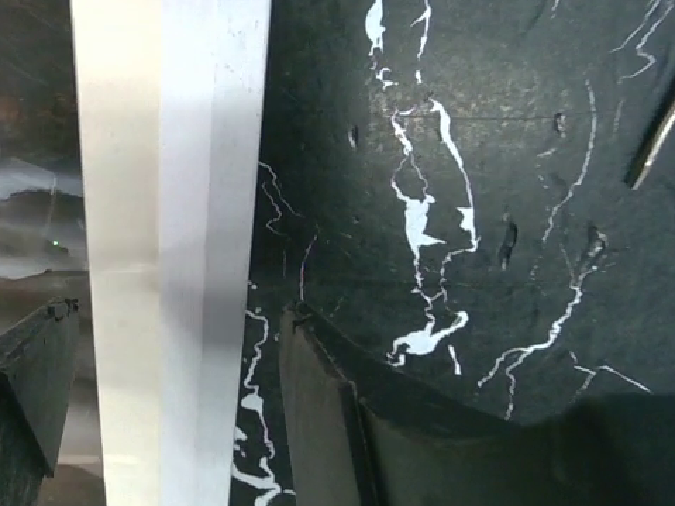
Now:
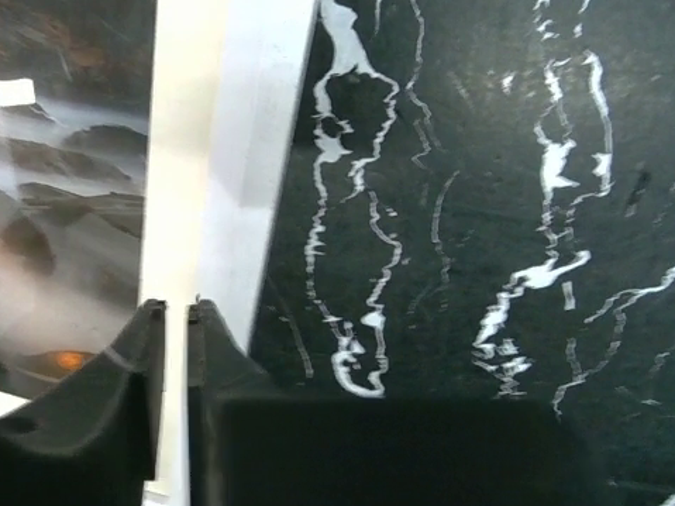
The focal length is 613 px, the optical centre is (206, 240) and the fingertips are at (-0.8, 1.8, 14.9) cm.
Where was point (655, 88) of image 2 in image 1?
[507, 134]
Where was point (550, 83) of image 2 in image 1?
[398, 135]
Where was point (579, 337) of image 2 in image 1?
[474, 402]
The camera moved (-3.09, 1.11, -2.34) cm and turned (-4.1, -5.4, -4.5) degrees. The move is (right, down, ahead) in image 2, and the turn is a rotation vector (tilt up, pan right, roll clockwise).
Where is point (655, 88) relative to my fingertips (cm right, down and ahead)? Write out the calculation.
In image 1: (507, 134)
Lens distortion: small
Without the rotation = (507, 134) rotated by (4.1, 5.4, 4.5) degrees = (597, 109)
Shift in x = 597 - 655 = -58 px
Pixels from centre = 597 - 206 = 391 px
Depth = (focal length × move right - pixels from centre × move ahead) / shift = (613 × (-3.09) - 391 × (-2.34)) / (-58) = (-1894.17 - (-914.94)) / (-58) = -979.23 / (-58) = 16.9 cm
Right of the camera ≈ 12.6 cm
Down from the camera ≈ -4.2 cm
Offset = (right, down, depth) - fingertips = (12.6, -4.2, 16.9) - (-0.8, 1.8, 14.9) = (13.4, -6.0, 2.0) cm
Would the fingertips close on that exact spot? no
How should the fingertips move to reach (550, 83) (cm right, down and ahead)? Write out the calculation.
In image 1: (398, 135)
Lens distortion: small
Without the rotation = (398, 135) rotated by (4.1, 5.4, 4.5) degrees = (477, 103)
Shift in x = 477 - 550 = -73 px
Pixels from centre = 477 - 206 = 271 px
Depth = (focal length × move right - pixels from centre × move ahead) / shift = (613 × (-3.09) - 271 × (-2.34)) / (-73) = (-1894.17 - (-634.14)) / (-73) = -1260.03 / (-73) = 17.3 cm
Right of the camera = (x - centre x) × depth / focal length = (550 - 206) × 17.3 / 613 = 9.7 cm
Down from the camera = (y - centre y) × depth / focal length = (83 - 240) × 17.3 / 613 = -4.4 cm
Offset = (right, down, depth) - fingertips = (9.7, -4.4, 17.3) - (-0.8, 1.8, 14.9) = (10.5, -6.2, 2.4) cm
Would the fingertips close on that exact spot? no
